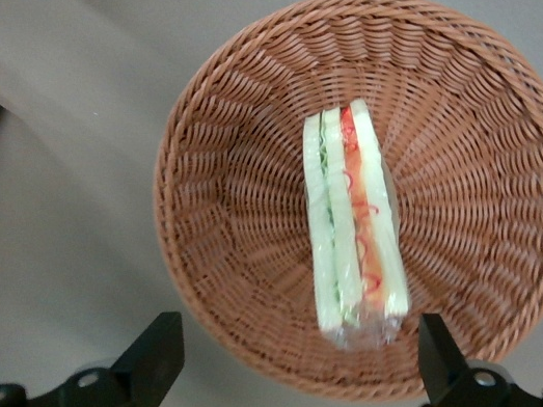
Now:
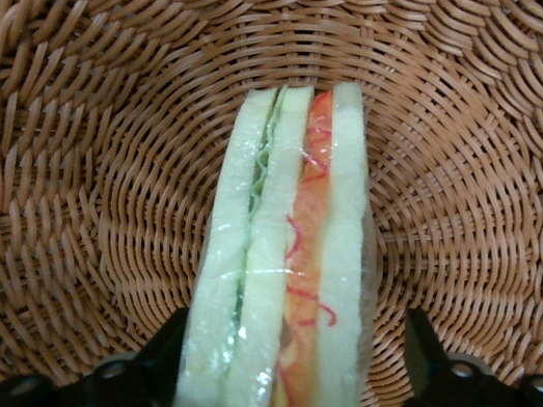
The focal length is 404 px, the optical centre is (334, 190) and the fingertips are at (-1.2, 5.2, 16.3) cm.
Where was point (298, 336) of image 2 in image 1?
[362, 221]
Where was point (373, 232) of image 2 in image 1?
[388, 172]
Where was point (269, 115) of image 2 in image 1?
[319, 128]
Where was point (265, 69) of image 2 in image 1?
[309, 104]
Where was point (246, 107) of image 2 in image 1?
[306, 126]
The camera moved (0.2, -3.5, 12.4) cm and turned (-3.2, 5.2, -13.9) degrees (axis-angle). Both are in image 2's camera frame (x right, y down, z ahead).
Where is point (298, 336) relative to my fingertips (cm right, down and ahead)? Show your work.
Same point in image 1: (362, 221)
Lens distortion: small
With the camera's turn undone = (362, 221) rotated by (3.2, -5.2, 13.9) degrees = (320, 200)
Shift in y = 200 - 336 = -136 px
Pixels from centre = 200 - 190 = 10 px
Depth = (focal length * move down - pixels from centre * move ahead) / shift = (404 * (-3.5) - 10 * 12.4) / (-136) = (-1414 - 124) / (-136) = -1538 / (-136) = 11.3 cm
Right of the camera = (x - centre x) * depth / focal length = (298 - 334) * 11.3 / 404 = -1.0 cm
Down from the camera = (y - centre y) * depth / focal length = (336 - 190) * 11.3 / 404 = 4.1 cm
From the fingertips = (right, down, depth) - fingertips = (-1.0, 4.1, 11.3) - (-1.2, 5.2, 16.3) = (0.2, -1.1, -5.0) cm
Would the fingertips close on that exact spot? no
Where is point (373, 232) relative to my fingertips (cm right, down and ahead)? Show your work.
Same point in image 1: (388, 172)
Lens distortion: small
With the camera's turn undone = (388, 172) rotated by (3.2, -5.2, 13.9) degrees = (357, 159)
Shift in y = 159 - 232 = -73 px
Pixels from centre = 159 - 190 = -31 px
Depth = (focal length * move down - pixels from centre * move ahead) / shift = (404 * (-3.5) - (-31) * 12.4) / (-73) = (-1414 - (-384.4)) / (-73) = -1029.6 / (-73) = 14.1 cm
Right of the camera = (x - centre x) * depth / focal length = (373 - 334) * 14.1 / 404 = 1.4 cm
Down from the camera = (y - centre y) * depth / focal length = (232 - 190) * 14.1 / 404 = 1.5 cm
From the fingertips = (right, down, depth) - fingertips = (1.4, 1.5, 14.1) - (-1.2, 5.2, 16.3) = (2.6, -3.7, -2.2) cm
Would the fingertips close on that exact spot? no
